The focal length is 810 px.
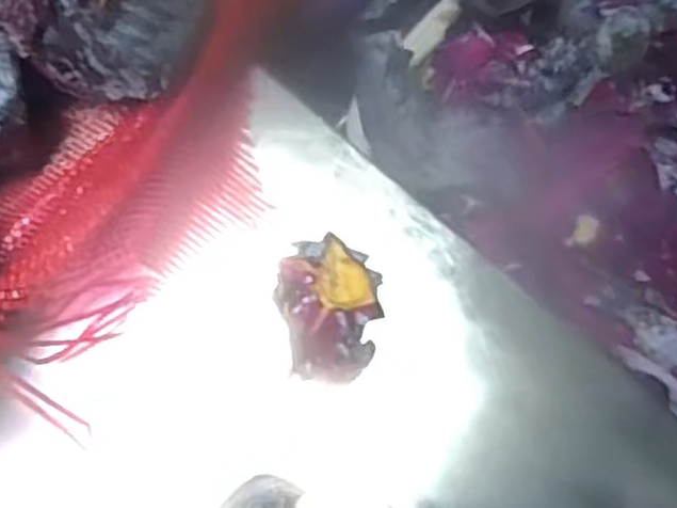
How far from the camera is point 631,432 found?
0.454 meters

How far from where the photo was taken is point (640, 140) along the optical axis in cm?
60.7

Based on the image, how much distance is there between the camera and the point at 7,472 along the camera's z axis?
47.9 centimetres

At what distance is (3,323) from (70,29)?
0.156 meters

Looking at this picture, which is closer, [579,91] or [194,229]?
[194,229]

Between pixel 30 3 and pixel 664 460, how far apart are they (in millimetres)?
414

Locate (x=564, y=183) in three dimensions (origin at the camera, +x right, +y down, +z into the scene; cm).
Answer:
(17.4, -5.5, 62.7)

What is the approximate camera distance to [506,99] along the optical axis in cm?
68.1

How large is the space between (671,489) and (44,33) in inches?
16.34

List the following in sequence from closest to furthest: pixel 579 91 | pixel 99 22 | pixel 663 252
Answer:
1. pixel 99 22
2. pixel 663 252
3. pixel 579 91

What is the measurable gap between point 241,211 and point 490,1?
1.049 ft

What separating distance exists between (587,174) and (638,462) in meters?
0.243

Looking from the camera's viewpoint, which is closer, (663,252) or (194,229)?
(194,229)

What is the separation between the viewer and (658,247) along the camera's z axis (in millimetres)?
589

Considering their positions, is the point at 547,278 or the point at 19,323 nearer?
the point at 19,323

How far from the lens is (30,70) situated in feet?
1.466

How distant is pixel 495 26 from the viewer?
0.731 meters

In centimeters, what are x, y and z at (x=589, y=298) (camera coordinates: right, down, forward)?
(17.8, 3.2, 58.2)

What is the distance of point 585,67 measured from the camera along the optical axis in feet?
2.213

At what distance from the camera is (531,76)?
66.8 cm

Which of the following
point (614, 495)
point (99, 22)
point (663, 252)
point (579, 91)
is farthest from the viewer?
point (579, 91)

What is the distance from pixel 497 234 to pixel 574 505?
24.5cm

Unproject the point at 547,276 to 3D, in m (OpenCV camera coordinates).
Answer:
(0.156, 0.017, 0.608)
